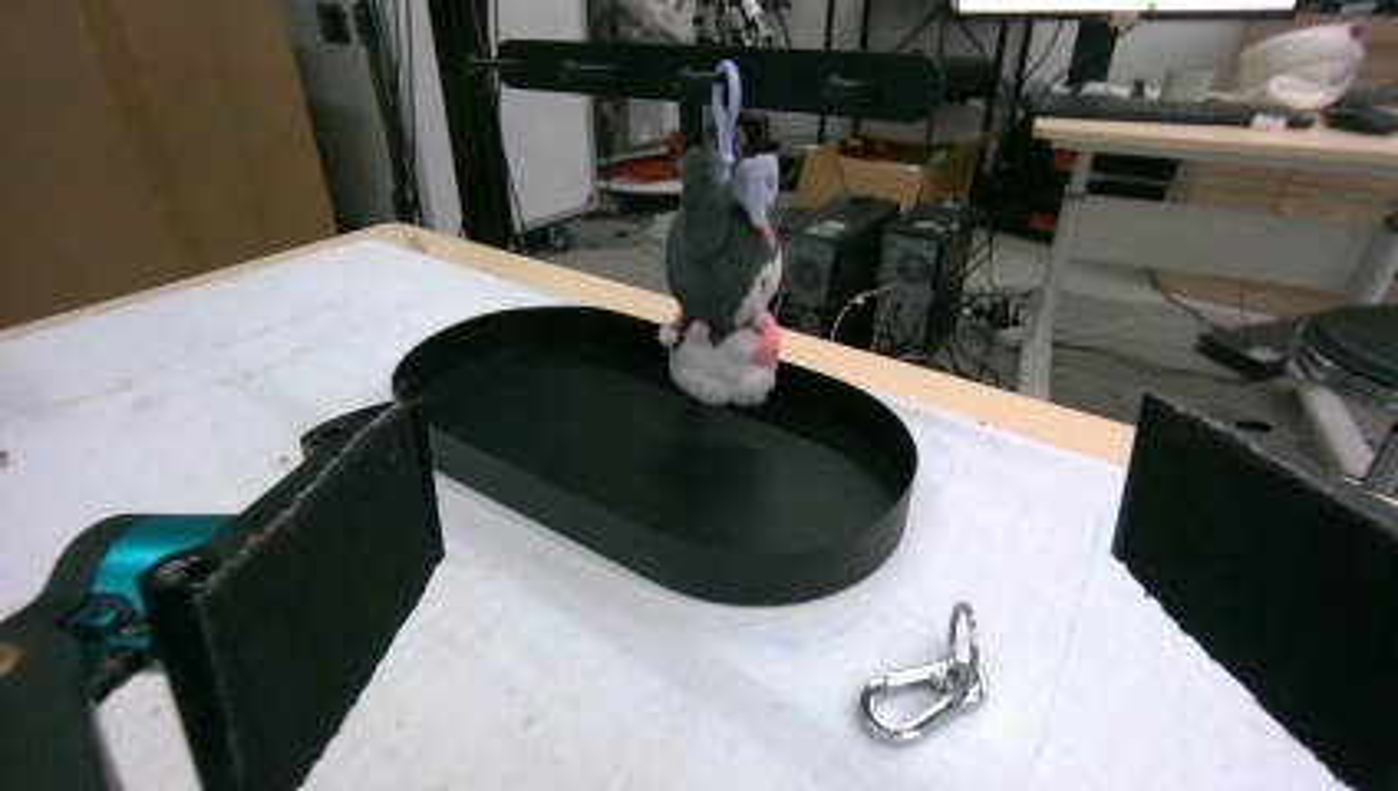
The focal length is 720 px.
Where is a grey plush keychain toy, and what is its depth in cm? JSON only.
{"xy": [720, 337], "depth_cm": 35.4}
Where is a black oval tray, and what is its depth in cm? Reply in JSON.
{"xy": [740, 502], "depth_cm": 34.7}
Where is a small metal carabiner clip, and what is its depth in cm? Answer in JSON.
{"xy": [954, 677], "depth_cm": 25.5}
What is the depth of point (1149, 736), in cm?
24.1
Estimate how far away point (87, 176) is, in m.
1.601
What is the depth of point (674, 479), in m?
0.365
